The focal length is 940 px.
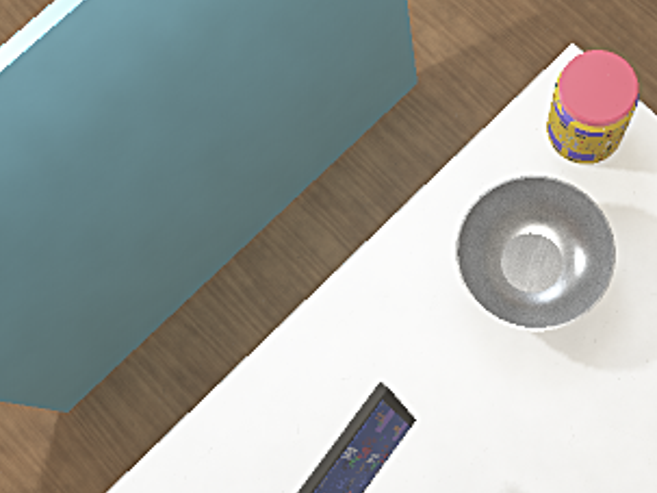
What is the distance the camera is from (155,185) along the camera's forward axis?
135.3 cm

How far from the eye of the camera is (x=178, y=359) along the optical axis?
1.75 metres

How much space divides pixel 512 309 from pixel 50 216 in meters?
0.59

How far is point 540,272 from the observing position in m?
1.04

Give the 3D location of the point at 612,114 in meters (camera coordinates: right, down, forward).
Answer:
(0.290, -0.135, 0.941)

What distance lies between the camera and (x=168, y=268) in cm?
160.2

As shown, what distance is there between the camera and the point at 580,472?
0.98 meters

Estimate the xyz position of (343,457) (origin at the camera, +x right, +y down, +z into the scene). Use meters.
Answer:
(0.011, 0.140, 0.635)

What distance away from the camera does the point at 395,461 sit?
1017 mm

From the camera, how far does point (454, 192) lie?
3.538 ft

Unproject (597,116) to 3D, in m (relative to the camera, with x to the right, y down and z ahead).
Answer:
(0.275, -0.133, 0.943)

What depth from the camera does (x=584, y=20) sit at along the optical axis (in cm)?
179.5

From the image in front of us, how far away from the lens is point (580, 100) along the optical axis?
949mm
